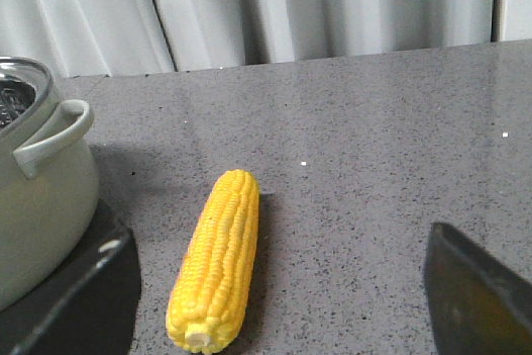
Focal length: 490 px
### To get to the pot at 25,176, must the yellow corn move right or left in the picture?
left

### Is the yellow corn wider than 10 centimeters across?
no

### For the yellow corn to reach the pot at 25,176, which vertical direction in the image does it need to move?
up

